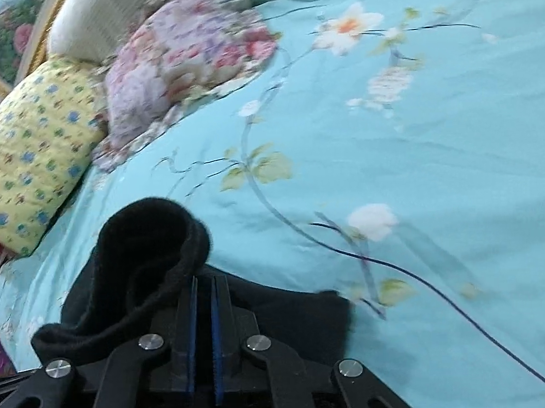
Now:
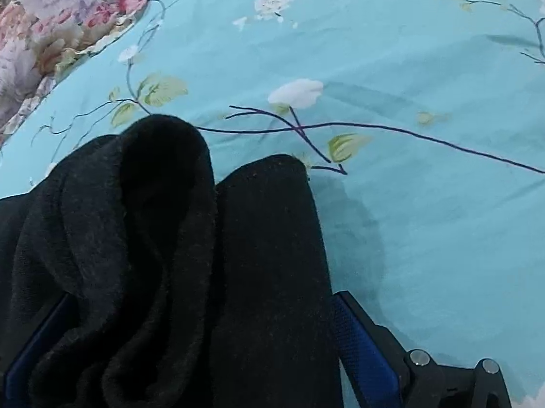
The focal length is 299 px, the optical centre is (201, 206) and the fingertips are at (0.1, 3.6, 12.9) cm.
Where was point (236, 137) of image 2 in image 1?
[313, 246]
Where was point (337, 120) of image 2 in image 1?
[396, 264]
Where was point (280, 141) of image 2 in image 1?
[345, 265]
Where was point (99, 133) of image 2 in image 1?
[210, 191]
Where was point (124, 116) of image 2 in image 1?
[234, 181]
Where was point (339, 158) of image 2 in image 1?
[384, 302]
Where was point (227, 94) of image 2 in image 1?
[321, 195]
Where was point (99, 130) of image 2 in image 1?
[211, 186]
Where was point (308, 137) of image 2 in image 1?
[368, 270]
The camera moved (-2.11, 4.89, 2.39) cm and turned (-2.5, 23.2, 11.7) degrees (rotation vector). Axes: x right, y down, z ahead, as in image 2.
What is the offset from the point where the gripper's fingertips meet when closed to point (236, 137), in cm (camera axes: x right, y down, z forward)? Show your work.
Same point in image 1: (313, 246)
Lens distortion: small
Corrected for the turn = (313, 246) rotated by (2.5, -23.2, -11.7) degrees = (192, 221)
Parallax in y = 221 − 137 = 84 px
Pixels from centre = 221 − 206 = 15 px
Depth = (focal length × move down − pixels from centre × move ahead) / parallax = (299 × 4.89 − 15 × 2.39) / 84 = (1462.11 − 35.85) / 84 = 1426.26 / 84 = 17.0 cm
Right of the camera = (x − centre x) × depth / focal length = (236 − 201) × 17.0 / 299 = 2.0 cm
Down from the camera = (y − centre y) × depth / focal length = (137 − 206) × 17.0 / 299 = -3.9 cm
From the fingertips = (right, down, depth) − fingertips = (2.0, -3.9, 17.0) − (0.1, 3.6, 12.9) = (1.9, -7.5, 4.1) cm
Between the fingers? no
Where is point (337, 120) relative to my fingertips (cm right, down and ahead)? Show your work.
Same point in image 1: (396, 264)
Lens distortion: too large to triangulate
Depth by eye ≈ 12.8 cm
Right of the camera ≈ 6.5 cm
Down from the camera ≈ -4.1 cm
From the fingertips = (right, down, depth) − fingertips = (6.5, -4.1, 12.8) − (0.1, 3.6, 12.9) = (6.4, -7.7, -0.1) cm
Between the fingers? no
